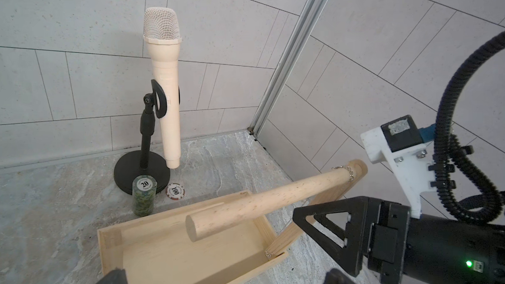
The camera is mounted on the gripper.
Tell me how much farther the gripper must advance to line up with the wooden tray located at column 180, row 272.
about 6.4 in
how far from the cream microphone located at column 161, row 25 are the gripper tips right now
about 10.5 in
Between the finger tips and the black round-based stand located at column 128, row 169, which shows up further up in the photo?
the black round-based stand located at column 128, row 169
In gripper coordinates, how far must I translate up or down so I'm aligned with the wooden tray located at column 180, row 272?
down: 8.7 in
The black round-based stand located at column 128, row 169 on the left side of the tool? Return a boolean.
true
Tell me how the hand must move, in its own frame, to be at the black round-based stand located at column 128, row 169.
left: 7.6 in, down: 4.9 in, forward: 12.1 in
